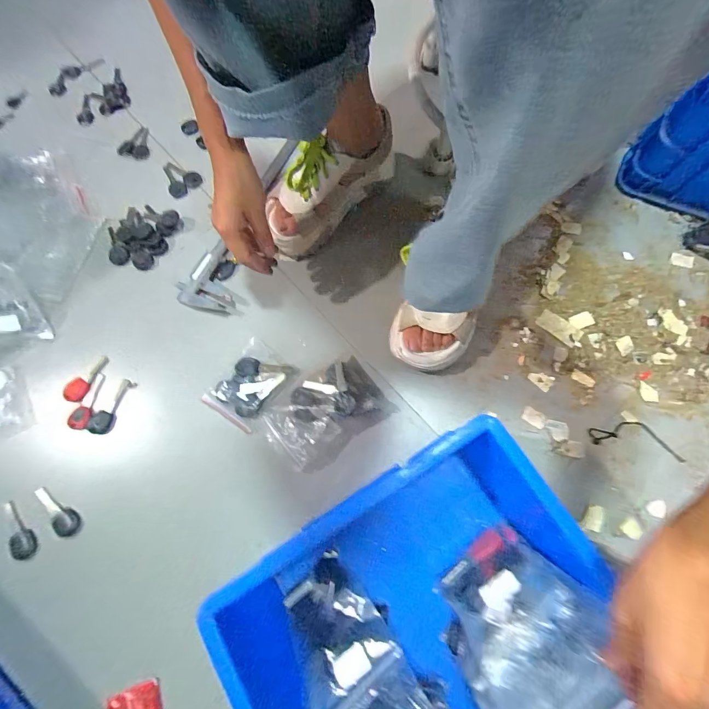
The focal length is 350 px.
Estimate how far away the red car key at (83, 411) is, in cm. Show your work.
Edges: (102, 374), (74, 430)
Real size ≈ 8.3 cm
Size in pixels = √((102 - 74)² + (430 - 374)²) = 63 px
Depth = focal length · real size / size in pixels = 350 · 8.3 / 63 = 46.1 cm
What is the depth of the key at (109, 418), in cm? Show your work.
Edges: (126, 379), (95, 435)
Real size ≈ 8.6 cm
Size in pixels = √((126 - 95)² + (435 - 379)²) = 64 px
Depth = focal length · real size / size in pixels = 350 · 8.6 / 64 = 47.0 cm
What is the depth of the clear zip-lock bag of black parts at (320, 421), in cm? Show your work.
Edges: (277, 450), (369, 375)
Real size ≈ 15.1 cm
Size in pixels = √((369 - 277)² + (450 - 375)²) = 119 px
Depth = focal length · real size / size in pixels = 350 · 15.1 / 119 = 44.4 cm
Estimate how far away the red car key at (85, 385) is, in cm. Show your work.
Edges: (103, 356), (67, 402)
Real size ≈ 7.8 cm
Size in pixels = √((103 - 67)² + (402 - 356)²) = 58 px
Depth = focal length · real size / size in pixels = 350 · 7.8 / 58 = 47.1 cm
